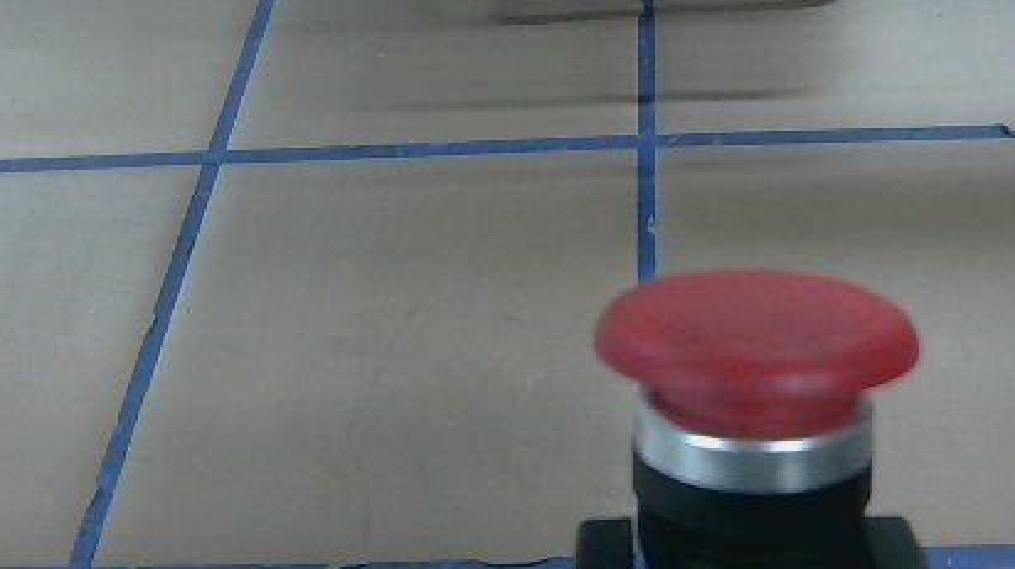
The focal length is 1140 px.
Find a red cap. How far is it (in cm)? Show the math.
Location: (747, 353)
Edge pixels: (596, 344), (913, 363)
Span in pixels = sqrt((913 - 596)^2 + (363 - 344)^2) = 318 px
Physical span ≈ 3.7 cm
Depth = focal length * physical span / span in pixels = 1140 * 3.7 / 318 = 13.3 cm
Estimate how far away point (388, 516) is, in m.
0.489
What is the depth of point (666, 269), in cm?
57.1
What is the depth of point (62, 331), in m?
0.560
